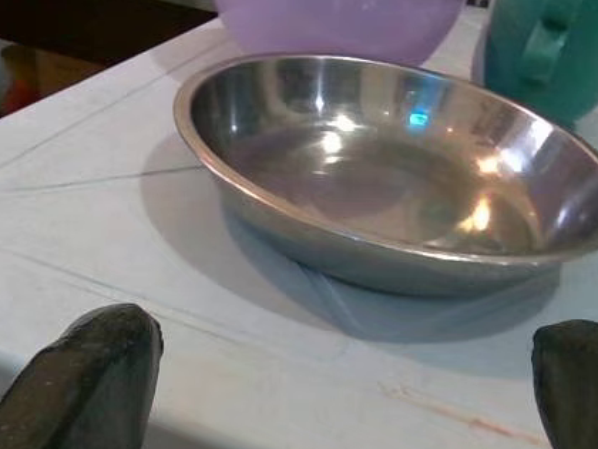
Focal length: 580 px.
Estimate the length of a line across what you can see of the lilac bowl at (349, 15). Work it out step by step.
Actual span ≈ 12.7 cm
Edge pixels: (219, 15), (459, 15)
Span in the image = 459 − 219 = 240 px
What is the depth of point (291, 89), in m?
0.249
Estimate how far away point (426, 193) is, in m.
0.242
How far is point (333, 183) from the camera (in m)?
0.238
